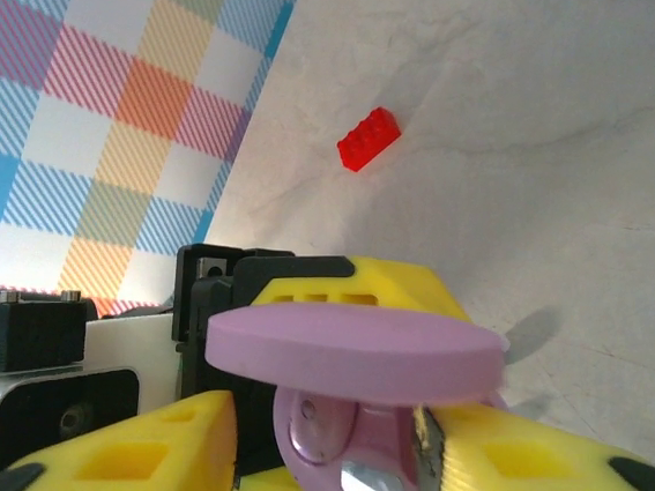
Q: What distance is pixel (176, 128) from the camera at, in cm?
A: 66 cm.
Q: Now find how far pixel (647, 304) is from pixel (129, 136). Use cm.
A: 61 cm.
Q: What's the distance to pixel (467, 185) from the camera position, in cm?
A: 38 cm.
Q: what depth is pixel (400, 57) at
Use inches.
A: 18 in.
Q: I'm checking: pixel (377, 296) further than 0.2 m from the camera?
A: No.
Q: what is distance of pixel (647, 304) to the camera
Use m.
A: 0.28 m.
